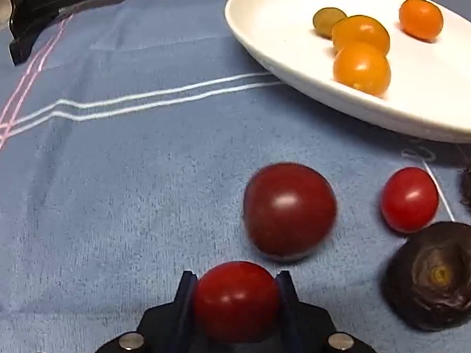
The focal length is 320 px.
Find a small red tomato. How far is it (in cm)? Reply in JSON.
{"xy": [237, 300], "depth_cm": 9.9}
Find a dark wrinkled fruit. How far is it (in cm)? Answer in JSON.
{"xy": [439, 274], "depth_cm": 10.1}
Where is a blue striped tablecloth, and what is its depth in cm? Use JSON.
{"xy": [115, 184], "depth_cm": 16.1}
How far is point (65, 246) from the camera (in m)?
0.140
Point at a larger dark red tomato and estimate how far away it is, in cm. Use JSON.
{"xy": [288, 211], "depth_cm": 11.0}
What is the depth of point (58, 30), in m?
0.300
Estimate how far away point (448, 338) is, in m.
0.105
